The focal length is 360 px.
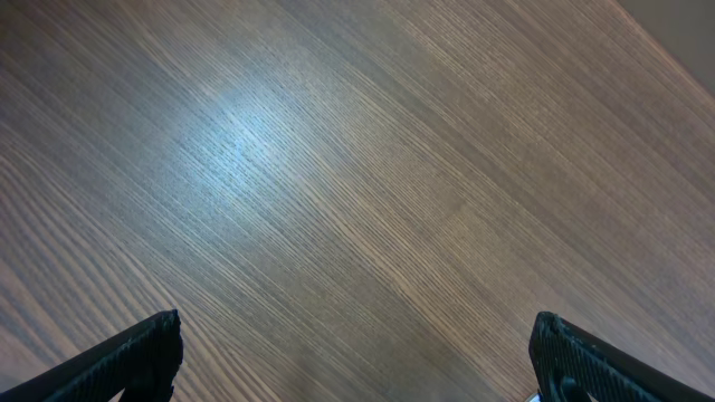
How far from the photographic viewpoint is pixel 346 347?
288mm

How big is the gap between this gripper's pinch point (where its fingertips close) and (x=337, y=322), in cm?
20.5

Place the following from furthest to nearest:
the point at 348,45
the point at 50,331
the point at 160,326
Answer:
the point at 348,45
the point at 50,331
the point at 160,326

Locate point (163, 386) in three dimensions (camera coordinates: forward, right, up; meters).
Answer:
(0.087, -0.047, -0.045)

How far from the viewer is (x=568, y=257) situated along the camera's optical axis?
32.9 centimetres

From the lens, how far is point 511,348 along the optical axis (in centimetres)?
30.8

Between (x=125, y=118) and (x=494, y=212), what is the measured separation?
32.0 cm

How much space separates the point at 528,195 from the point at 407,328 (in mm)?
164

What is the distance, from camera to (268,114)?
0.307m

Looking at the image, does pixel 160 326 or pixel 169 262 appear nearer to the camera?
pixel 160 326

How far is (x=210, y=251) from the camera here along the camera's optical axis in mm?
283

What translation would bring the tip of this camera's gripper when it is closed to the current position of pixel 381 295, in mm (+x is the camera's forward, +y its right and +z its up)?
(203, 19, -43)

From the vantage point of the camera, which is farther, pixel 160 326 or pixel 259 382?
pixel 259 382

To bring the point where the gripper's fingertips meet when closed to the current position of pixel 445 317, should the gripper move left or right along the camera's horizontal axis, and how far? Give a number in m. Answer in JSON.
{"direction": "right", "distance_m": 0.073}

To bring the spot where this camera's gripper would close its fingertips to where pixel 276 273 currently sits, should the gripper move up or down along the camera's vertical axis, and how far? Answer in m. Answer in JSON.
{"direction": "down", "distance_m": 0.023}

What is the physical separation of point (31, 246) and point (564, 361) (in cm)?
34.2

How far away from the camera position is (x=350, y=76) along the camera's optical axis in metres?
0.325

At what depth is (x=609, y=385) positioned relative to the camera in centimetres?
6.6

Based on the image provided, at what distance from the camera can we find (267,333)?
28.0 centimetres

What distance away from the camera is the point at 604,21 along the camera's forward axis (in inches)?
14.84

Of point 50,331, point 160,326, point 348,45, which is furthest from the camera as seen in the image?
point 348,45

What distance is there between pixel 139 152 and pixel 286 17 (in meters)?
0.172

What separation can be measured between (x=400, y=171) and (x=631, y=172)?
0.235m

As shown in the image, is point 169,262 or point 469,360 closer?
point 169,262

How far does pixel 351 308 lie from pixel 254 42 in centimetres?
24.2

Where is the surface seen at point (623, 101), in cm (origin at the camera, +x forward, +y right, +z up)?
(36.5, 27.0, 10.3)

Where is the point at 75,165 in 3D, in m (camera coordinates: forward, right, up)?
(0.278, -0.220, 0.028)
